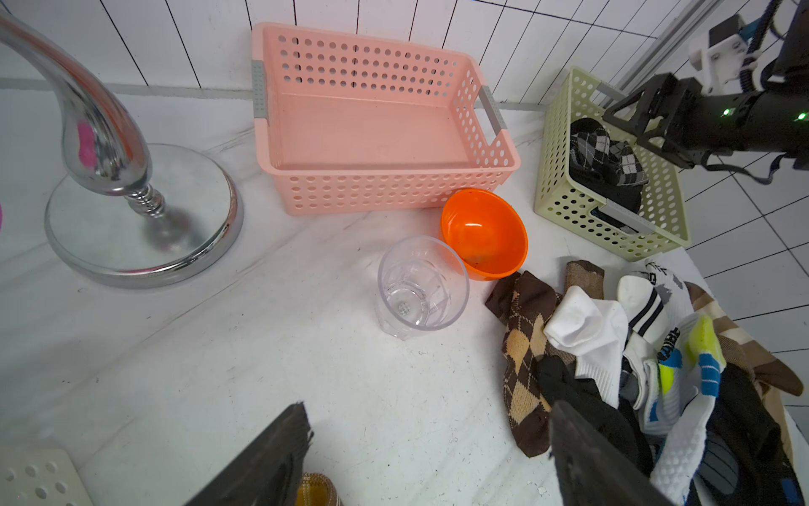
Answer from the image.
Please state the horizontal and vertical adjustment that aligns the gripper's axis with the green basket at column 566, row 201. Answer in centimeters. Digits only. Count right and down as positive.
[21.0, 3.2]
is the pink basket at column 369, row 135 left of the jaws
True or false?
True
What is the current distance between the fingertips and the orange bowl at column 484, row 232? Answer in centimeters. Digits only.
30.2
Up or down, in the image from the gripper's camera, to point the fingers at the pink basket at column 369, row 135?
up
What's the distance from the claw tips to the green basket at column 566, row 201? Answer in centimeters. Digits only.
39.1
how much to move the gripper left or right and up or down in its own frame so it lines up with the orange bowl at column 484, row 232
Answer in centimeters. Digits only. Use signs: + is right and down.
[8.8, 5.8]
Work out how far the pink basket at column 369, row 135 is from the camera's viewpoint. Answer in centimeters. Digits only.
40.4
